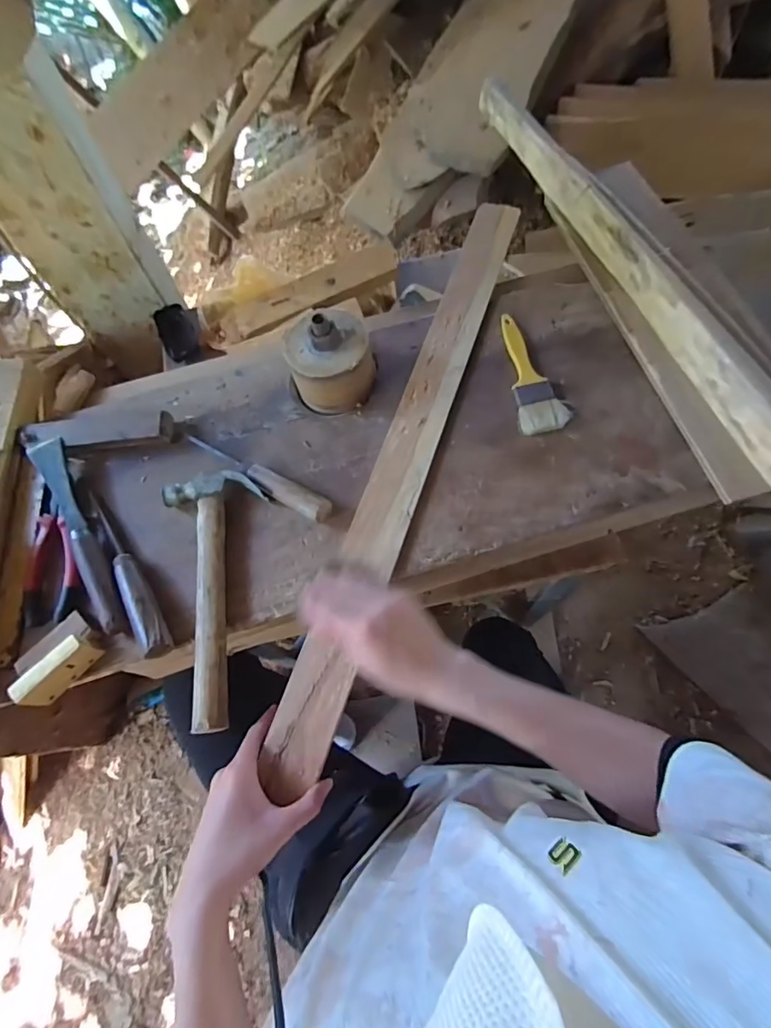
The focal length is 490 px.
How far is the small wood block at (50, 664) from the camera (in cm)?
51.7
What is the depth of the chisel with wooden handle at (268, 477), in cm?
58.5
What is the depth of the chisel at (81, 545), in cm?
56.8
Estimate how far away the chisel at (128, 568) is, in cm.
55.2
